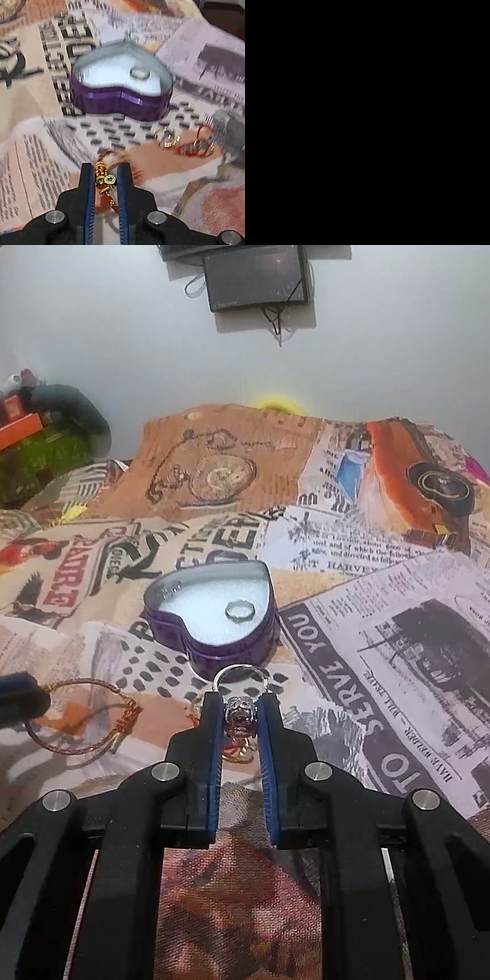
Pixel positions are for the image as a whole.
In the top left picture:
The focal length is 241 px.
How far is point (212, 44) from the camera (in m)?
0.34
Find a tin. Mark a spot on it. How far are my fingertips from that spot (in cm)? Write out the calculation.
Where the fingertips would meet: at (107, 173), depth ≈ 13.1 cm
Tin: at (120, 87), depth ≈ 21.5 cm
Ahead = object depth - fingertip depth = 21.5 - 13.1 = 8.4 cm
Right of the fingertips ≈ 1.1 cm
Down from the fingertips ≈ -5.6 cm
Distance = √(ahead² + right² + down²) = √(8.4² + 1.1² + (-5.6)²) = 10.2 cm
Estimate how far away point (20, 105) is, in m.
0.23
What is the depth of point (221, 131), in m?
0.22
